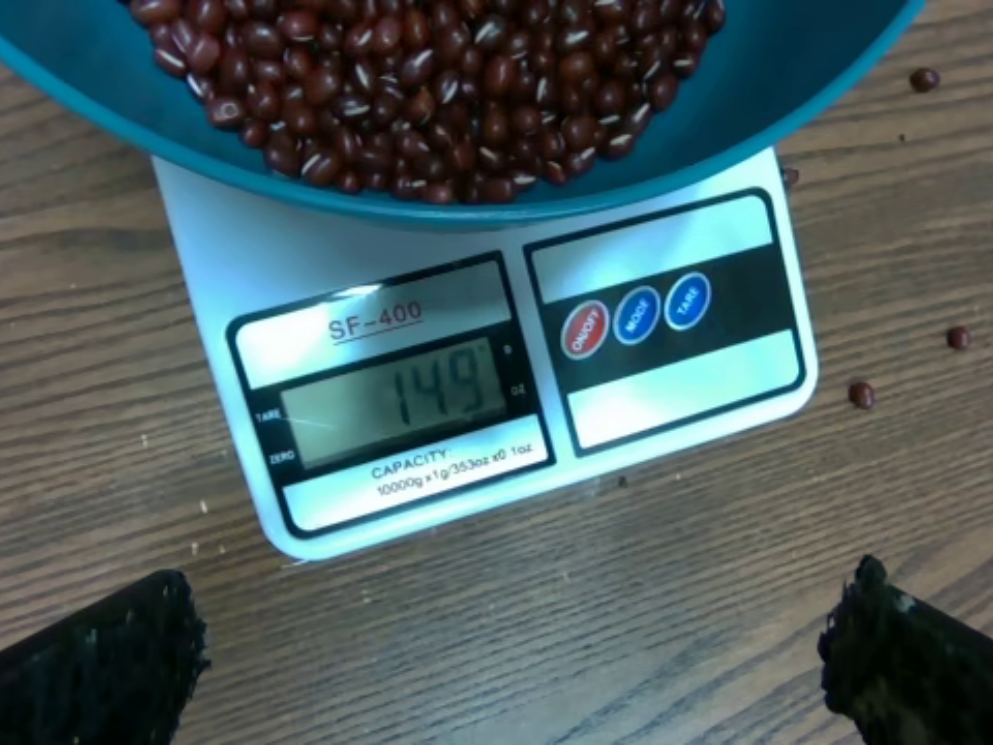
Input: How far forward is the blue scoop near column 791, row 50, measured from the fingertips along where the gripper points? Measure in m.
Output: Approximately 0.063 m.
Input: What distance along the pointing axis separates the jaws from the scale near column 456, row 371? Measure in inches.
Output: Approximately 3.1 in.
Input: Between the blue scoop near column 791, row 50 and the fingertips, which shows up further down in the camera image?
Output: The fingertips.
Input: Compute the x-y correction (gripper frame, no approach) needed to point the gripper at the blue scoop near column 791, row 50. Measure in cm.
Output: 4.8 cm to the right and 7.2 cm up.
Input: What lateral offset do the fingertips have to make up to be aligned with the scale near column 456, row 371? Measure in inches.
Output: 0.7 in to the left.
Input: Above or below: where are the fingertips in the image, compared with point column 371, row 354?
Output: Below.
